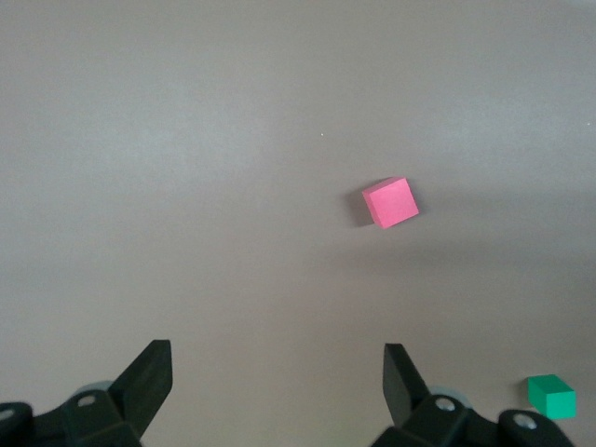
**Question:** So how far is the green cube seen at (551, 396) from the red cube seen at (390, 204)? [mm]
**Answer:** Approx. 440 millimetres.

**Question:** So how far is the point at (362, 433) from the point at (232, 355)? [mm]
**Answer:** Approx. 288 millimetres.

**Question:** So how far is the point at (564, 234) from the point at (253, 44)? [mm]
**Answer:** Approx. 606 millimetres.

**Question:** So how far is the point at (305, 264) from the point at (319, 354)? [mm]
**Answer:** Approx. 168 millimetres.

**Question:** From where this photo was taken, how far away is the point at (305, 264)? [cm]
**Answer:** Approx. 61.8 centimetres.

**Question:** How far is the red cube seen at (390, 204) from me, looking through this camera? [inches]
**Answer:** Approx. 21.4 inches.

